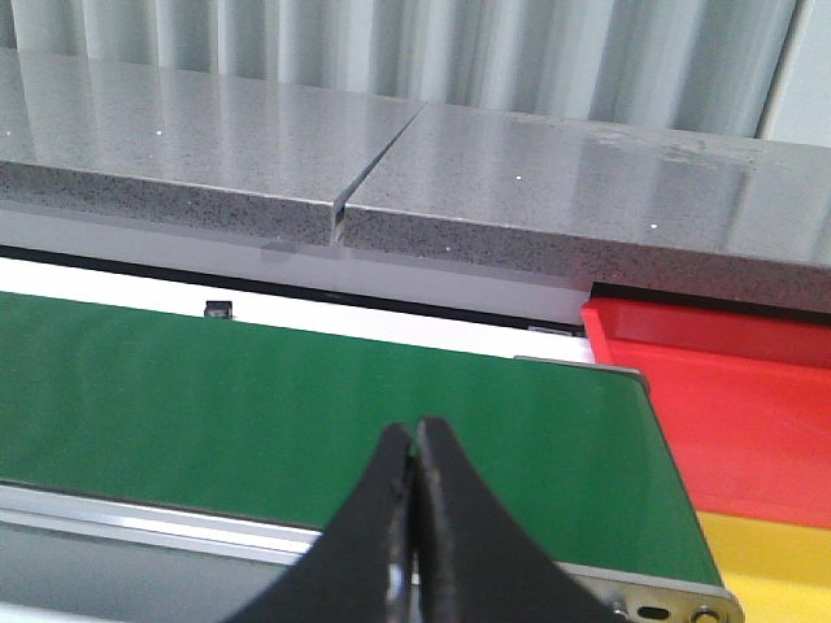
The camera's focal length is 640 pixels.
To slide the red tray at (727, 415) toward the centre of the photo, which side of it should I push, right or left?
right
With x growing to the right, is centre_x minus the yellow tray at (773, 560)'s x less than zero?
yes
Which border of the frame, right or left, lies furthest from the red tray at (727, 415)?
left
